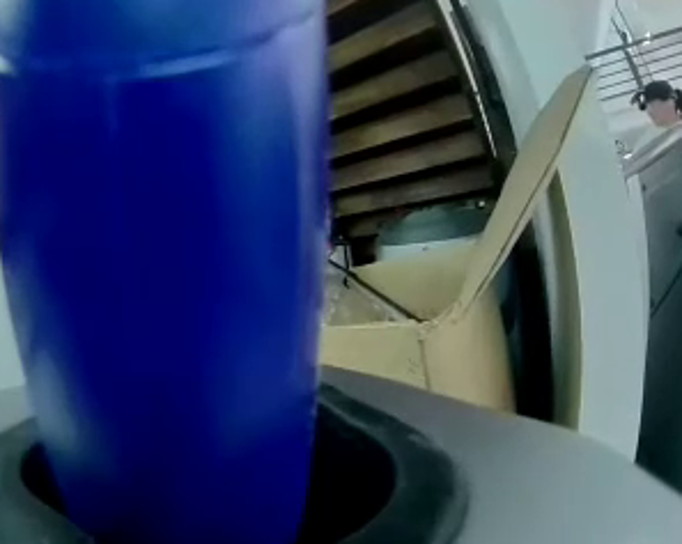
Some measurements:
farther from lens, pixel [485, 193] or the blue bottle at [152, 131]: pixel [485, 193]
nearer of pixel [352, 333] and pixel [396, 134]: pixel [352, 333]
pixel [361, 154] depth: 237 cm
